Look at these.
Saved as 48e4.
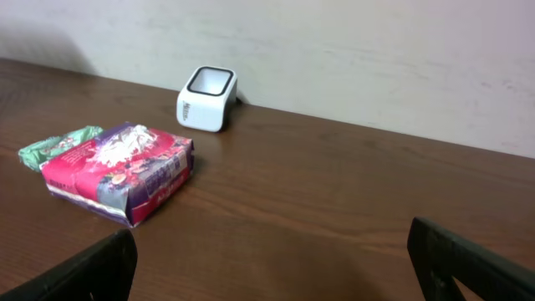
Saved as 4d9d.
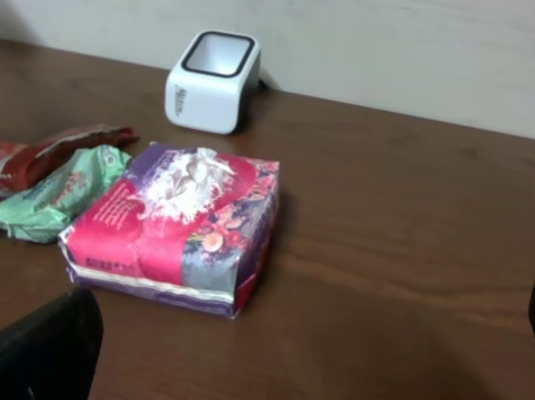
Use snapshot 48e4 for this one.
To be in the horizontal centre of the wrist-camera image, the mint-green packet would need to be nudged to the right.
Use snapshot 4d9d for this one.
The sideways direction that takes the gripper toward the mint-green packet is left.
